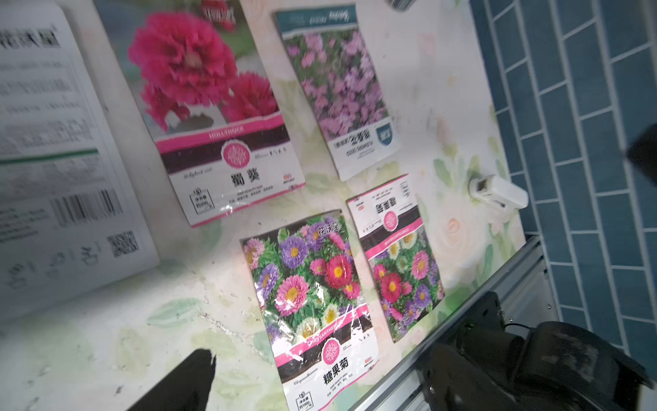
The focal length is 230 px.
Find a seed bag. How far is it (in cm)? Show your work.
Position in the image: (384, 210)
Opposite edges: (377, 187), (421, 318)
Size in the image = √((421 - 377)² + (318 - 187)²) = 138 px
Real size ≈ 17.2 cm
Depth = focal length × real size / size in the image = 230 × 17.2 / 138 = 28.7 cm
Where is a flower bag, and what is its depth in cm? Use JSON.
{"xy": [320, 33], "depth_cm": 25.3}
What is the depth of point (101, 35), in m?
0.167
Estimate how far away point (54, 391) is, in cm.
14.6
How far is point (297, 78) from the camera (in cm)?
23.9
